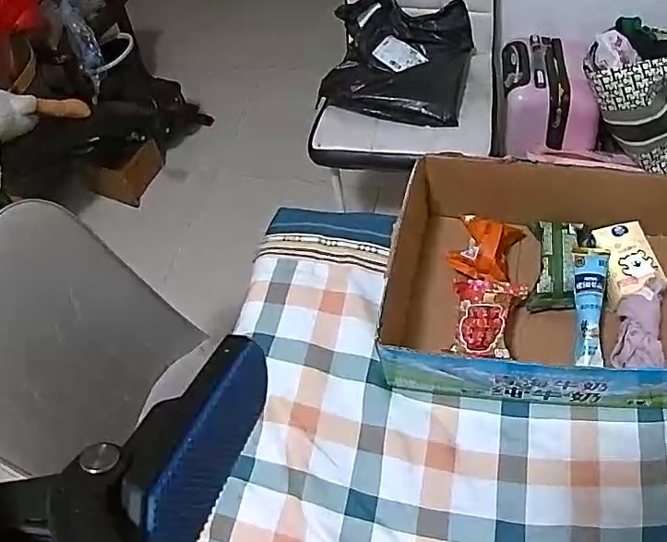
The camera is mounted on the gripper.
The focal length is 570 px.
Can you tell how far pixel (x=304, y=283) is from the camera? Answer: 681 millimetres
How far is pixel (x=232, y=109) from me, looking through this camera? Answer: 2002 millimetres
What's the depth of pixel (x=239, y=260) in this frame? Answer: 1633 millimetres
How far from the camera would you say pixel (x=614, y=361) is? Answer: 543 millimetres
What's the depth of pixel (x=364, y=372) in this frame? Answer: 601 millimetres
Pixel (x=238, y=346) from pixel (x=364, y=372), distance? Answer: 498 millimetres
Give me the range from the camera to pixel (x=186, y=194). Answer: 1804 millimetres
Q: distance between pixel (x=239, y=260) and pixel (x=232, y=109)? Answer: 665 millimetres
